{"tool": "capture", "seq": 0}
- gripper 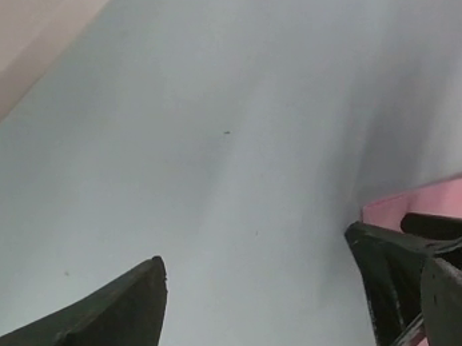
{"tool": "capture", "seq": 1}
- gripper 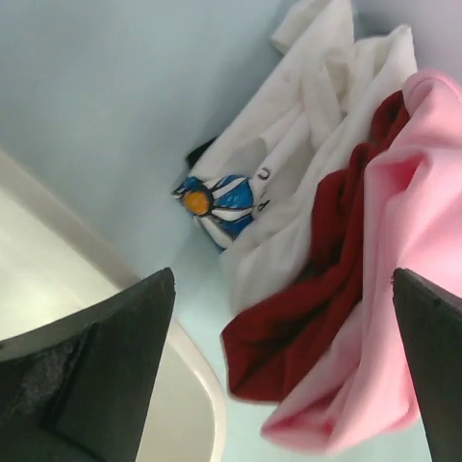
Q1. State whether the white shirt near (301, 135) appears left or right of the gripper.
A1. Right.

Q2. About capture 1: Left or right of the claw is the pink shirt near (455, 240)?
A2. Right.

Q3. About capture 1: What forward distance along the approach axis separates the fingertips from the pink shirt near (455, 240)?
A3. ~2.6 centimeters.

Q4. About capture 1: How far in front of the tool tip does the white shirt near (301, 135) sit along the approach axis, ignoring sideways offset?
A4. ~10.8 centimeters.

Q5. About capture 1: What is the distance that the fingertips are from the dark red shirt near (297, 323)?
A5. ~5.1 centimeters.

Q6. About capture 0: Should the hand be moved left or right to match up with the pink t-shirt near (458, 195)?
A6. Right.

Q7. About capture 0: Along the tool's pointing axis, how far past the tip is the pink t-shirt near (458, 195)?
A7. ~15.8 centimeters.

